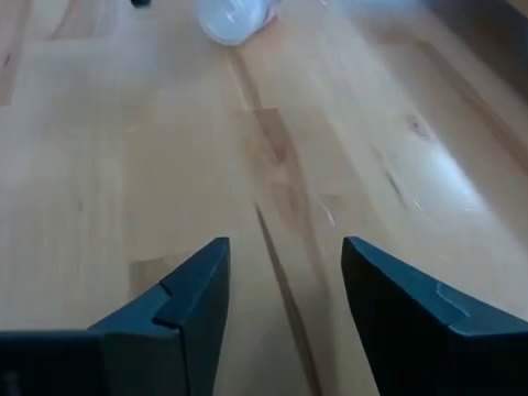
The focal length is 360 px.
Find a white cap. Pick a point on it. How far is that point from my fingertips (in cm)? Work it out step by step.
Where the fingertips would meet: pixel (294, 259), depth ~ 10.9 cm
White cap: pixel (232, 18), depth ~ 18.1 cm
Ahead = object depth - fingertip depth = 18.1 - 10.9 = 7.2 cm
Right of the fingertips ~ -2.4 cm
Down from the fingertips ~ -11.0 cm
Distance = sqrt(ahead**2 + right**2 + down**2) = sqrt(7.2**2 + (-2.4)**2 + (-11.0)**2) = 13.4 cm
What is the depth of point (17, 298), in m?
0.101
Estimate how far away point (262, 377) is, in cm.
9.5
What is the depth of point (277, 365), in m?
0.097
